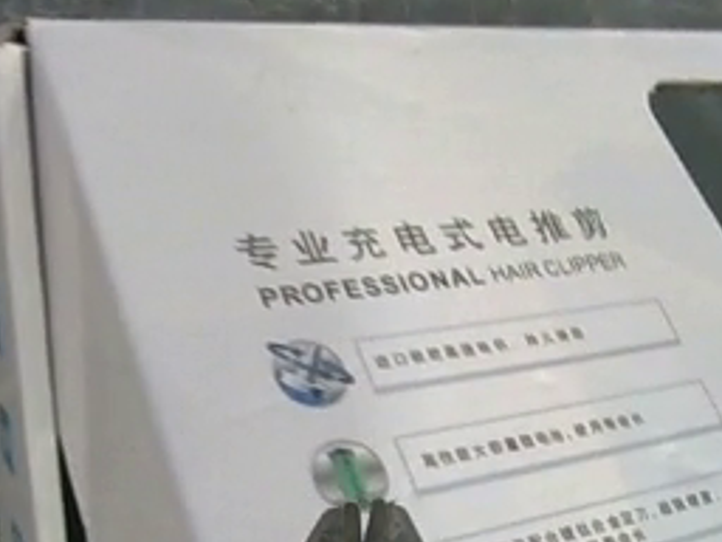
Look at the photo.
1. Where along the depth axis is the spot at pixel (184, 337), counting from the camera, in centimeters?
The camera is separated from the spot at pixel (184, 337) by 18 centimeters.
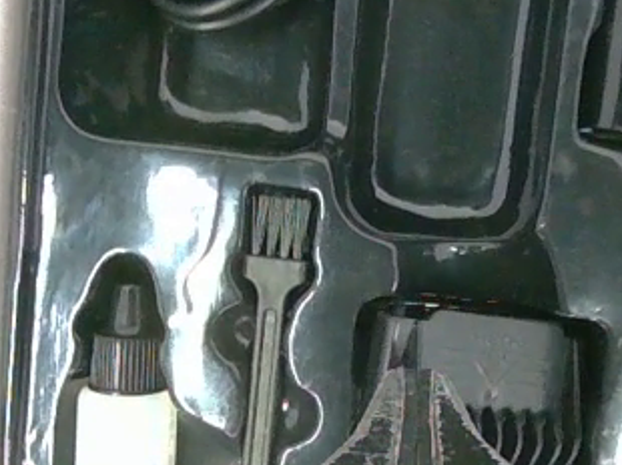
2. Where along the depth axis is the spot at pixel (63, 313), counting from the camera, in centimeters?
The camera is separated from the spot at pixel (63, 313) by 17 centimeters.
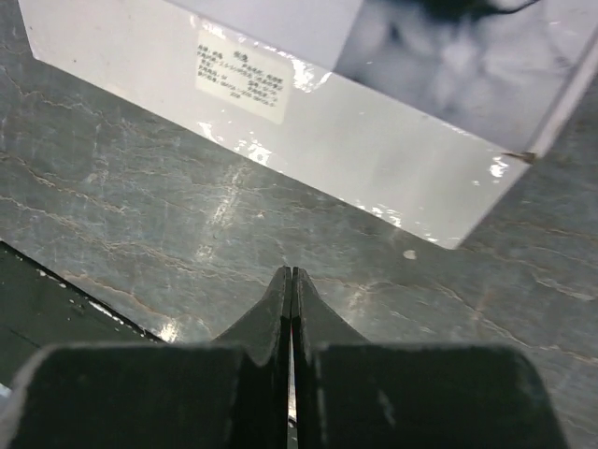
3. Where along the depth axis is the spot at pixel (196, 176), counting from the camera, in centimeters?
The camera is separated from the spot at pixel (196, 176) by 24 centimeters.
